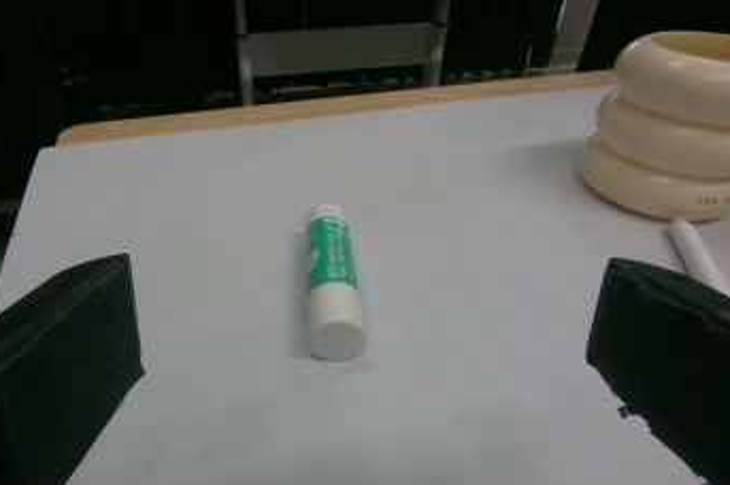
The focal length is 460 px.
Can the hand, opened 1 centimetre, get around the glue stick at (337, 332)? No.
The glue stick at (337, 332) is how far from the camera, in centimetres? 20.2 centimetres.
